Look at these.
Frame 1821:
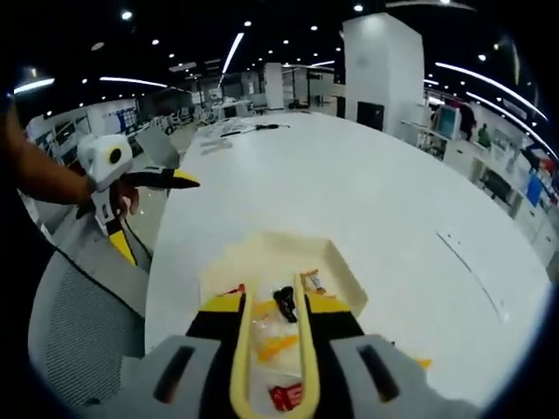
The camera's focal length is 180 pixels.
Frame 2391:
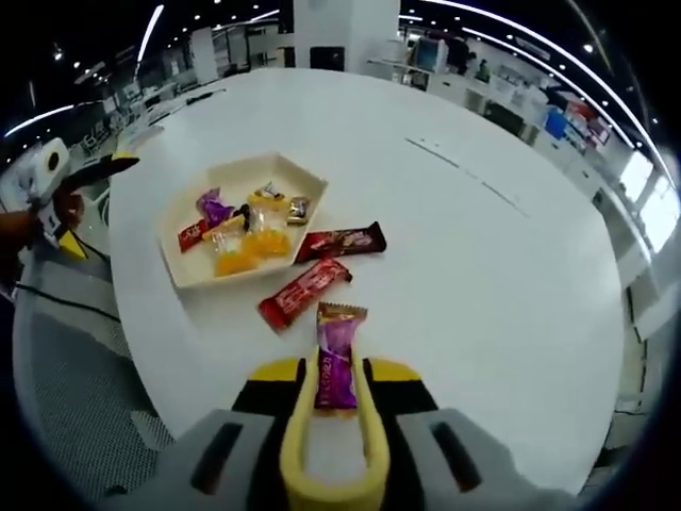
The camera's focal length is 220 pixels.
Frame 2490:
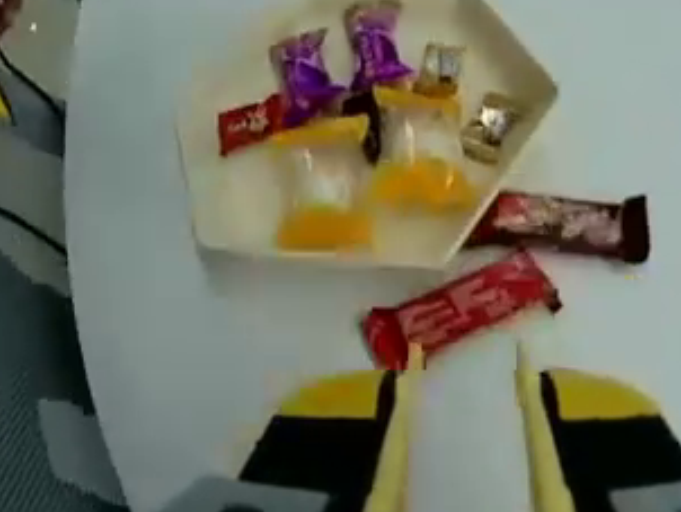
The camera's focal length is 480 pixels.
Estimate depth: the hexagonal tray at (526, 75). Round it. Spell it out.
twenty-three centimetres

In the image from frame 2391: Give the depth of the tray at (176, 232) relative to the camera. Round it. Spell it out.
twenty-four centimetres

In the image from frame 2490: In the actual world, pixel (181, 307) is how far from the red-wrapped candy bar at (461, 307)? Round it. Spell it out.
fifteen centimetres

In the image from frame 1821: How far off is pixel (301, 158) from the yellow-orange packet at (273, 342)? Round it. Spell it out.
fifty-six centimetres

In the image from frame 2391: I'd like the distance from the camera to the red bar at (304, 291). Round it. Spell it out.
twenty centimetres

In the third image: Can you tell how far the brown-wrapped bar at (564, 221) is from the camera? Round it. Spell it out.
twenty-one centimetres

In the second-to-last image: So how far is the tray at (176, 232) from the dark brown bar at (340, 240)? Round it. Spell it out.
twenty-one centimetres

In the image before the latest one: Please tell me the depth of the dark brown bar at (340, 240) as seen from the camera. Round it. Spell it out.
twenty-three centimetres

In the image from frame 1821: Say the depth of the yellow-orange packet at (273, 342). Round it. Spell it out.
sixteen centimetres

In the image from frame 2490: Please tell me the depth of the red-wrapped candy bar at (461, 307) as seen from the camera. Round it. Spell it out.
twenty centimetres

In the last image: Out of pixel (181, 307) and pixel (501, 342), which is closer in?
pixel (501, 342)

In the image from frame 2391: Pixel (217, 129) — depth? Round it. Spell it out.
forty-five centimetres

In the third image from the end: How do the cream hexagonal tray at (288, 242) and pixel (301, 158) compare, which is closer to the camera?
the cream hexagonal tray at (288, 242)

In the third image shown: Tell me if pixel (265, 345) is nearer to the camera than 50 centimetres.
yes

